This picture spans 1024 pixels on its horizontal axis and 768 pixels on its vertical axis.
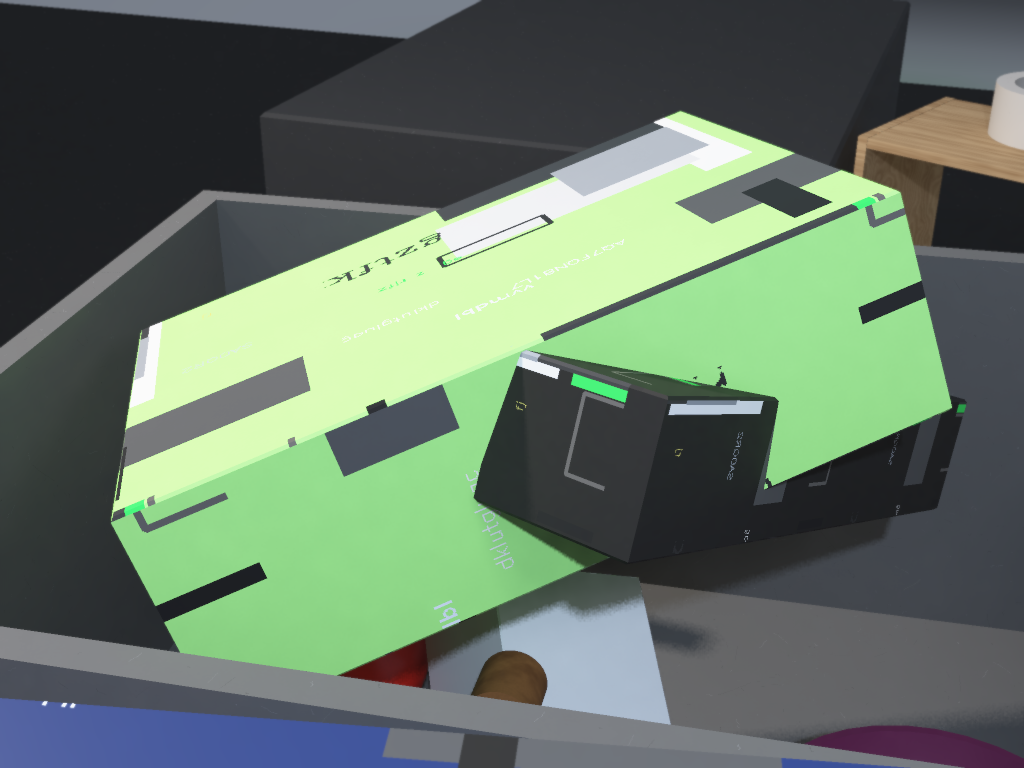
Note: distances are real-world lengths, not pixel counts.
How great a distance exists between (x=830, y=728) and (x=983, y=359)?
0.509 feet

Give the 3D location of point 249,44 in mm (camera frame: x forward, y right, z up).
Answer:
(4956, -985, 1275)

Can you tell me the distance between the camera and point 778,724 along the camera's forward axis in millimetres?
513

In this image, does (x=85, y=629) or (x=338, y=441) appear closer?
(x=338, y=441)

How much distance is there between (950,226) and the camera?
3.256 m

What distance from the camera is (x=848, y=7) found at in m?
1.809

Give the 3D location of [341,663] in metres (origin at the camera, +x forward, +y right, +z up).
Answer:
(0.326, -0.042, -0.069)

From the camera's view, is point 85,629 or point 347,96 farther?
point 347,96

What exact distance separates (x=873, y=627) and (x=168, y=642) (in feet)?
0.982

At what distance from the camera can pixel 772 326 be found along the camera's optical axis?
1.058 feet

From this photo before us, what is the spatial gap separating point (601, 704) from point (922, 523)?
0.630ft

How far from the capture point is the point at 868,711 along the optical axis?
1.707 ft

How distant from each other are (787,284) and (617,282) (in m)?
0.041

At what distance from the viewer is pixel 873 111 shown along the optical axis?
1527mm

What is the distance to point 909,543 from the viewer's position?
558 mm

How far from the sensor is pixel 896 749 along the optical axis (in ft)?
1.494

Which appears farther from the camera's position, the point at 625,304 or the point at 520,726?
the point at 625,304
